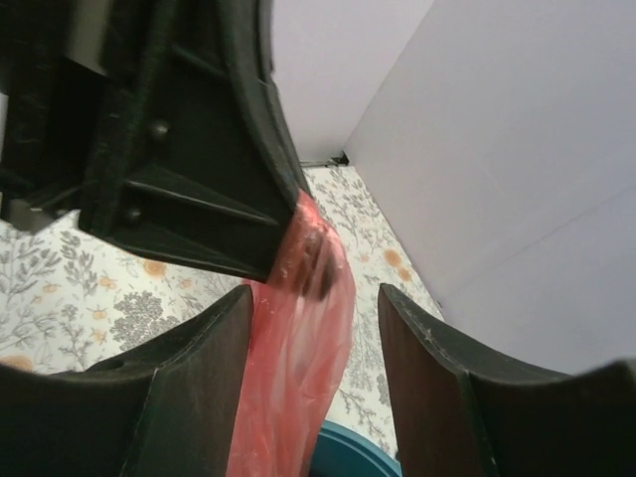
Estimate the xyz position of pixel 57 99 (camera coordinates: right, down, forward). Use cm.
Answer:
(-6.4, -3.5, 9.4)

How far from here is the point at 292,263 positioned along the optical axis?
13.3 centimetres

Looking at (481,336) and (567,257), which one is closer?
(567,257)

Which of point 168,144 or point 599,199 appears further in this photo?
point 599,199

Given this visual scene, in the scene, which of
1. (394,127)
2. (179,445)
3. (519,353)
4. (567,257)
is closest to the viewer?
(179,445)

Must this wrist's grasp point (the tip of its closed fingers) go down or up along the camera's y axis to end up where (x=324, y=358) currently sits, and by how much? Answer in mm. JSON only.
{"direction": "down", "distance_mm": 24}

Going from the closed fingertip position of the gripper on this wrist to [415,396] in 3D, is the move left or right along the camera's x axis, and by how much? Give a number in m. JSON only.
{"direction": "right", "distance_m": 0.024}

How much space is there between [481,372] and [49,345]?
1.740ft

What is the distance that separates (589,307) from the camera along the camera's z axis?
54.7cm

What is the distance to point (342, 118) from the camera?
2.662 feet

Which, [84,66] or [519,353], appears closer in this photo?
[84,66]

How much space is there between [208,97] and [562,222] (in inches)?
23.33

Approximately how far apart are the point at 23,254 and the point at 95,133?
518 millimetres

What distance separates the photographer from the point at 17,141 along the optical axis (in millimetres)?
95

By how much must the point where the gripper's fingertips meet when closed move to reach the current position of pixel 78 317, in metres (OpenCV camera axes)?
(-0.301, 0.075, 0.337)

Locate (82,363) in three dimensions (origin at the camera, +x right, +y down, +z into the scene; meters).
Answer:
(-0.281, 0.144, 0.462)

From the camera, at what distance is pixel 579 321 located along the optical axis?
559 millimetres

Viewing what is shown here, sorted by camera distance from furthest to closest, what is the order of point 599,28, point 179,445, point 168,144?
point 599,28, point 168,144, point 179,445

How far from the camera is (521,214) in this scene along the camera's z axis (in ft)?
1.978

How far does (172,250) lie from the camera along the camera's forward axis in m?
0.128

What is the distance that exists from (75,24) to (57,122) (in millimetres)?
26

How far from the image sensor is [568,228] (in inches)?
21.72

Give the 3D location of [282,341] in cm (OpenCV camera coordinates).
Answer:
(-1.3, 3.5, 14.0)

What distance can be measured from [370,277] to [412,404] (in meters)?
0.630

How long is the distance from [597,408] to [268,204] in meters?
0.102

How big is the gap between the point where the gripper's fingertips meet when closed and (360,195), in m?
0.704

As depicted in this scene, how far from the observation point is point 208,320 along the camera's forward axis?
10.4 centimetres
